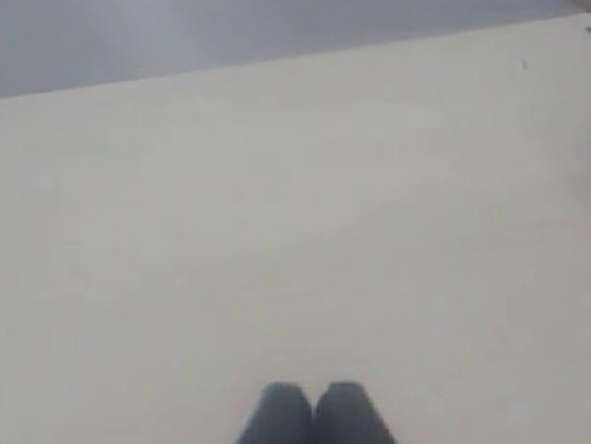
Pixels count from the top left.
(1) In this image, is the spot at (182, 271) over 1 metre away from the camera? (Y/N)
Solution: N.
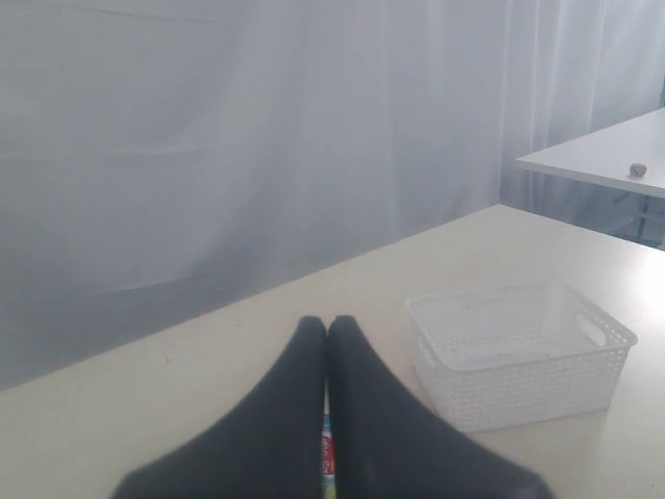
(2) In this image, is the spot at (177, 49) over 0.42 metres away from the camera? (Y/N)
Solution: Y.
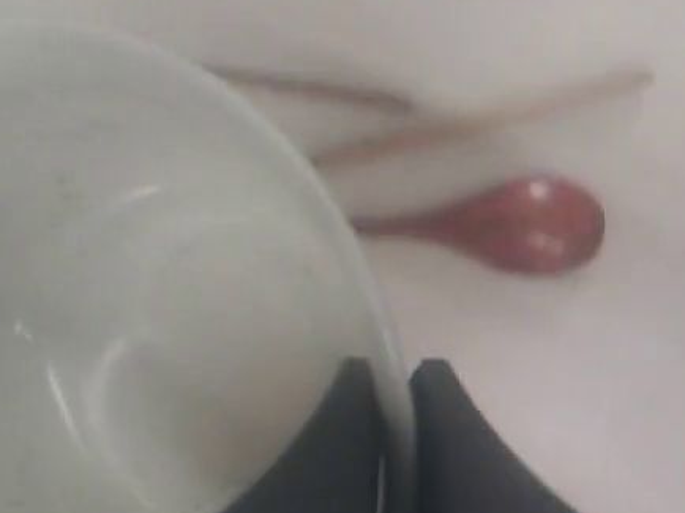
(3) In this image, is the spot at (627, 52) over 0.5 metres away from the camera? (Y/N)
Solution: N.
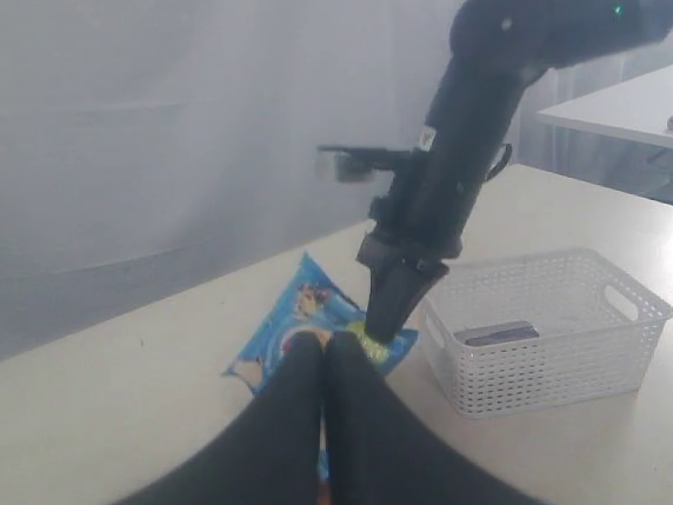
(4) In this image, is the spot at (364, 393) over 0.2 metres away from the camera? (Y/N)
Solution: N.
